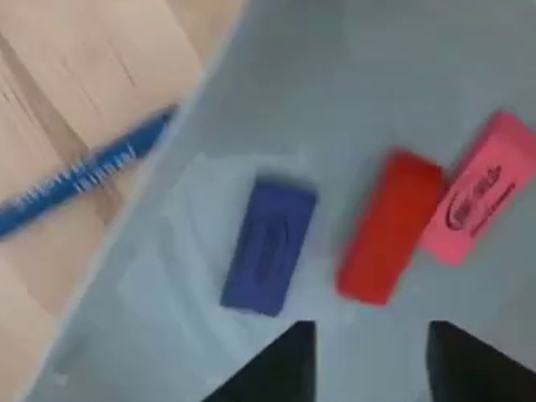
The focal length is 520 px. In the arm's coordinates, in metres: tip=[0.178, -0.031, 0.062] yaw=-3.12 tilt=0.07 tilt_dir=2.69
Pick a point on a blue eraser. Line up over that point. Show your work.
Blue eraser: pixel (268, 244)
Spot straight below the gripper: (350, 226)
Gap right in the picture: about -0.028 m
Gap up in the picture: about -0.004 m
Picture right, in the arm's axes = (cos(yaw), sin(yaw)) = (cos(-3.12), sin(-3.12)) = (-1.000, -0.022)
Picture up, in the arm's axes = (-sin(yaw), cos(yaw)) = (0.022, -1.000)
Move = gap right * picture right + gap up * picture up = -0.028 * (-1.000, -0.022) + (-0.004) * (0.022, -1.000) = (0.028, 0.005) m
New position = tip + move = (0.178, -0.031) + (0.028, 0.005) = (0.206, -0.026) m
Length of the move = sqrt(0.028^2 + 0.005^2) = 0.028 m
Lined up before the move (within 0.02 m)? 0.028 >= 0.02, so no
